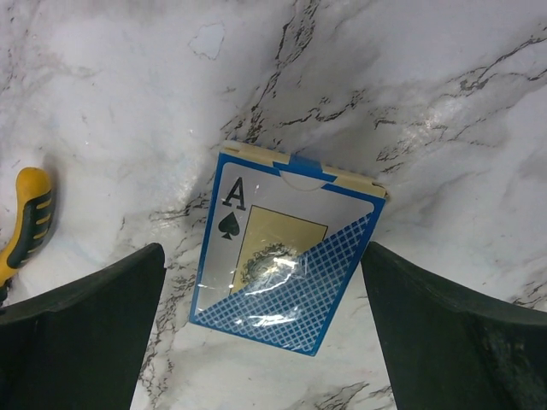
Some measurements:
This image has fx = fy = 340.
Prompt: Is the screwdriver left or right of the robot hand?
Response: left

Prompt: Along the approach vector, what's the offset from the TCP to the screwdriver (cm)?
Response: roughly 2.2 cm

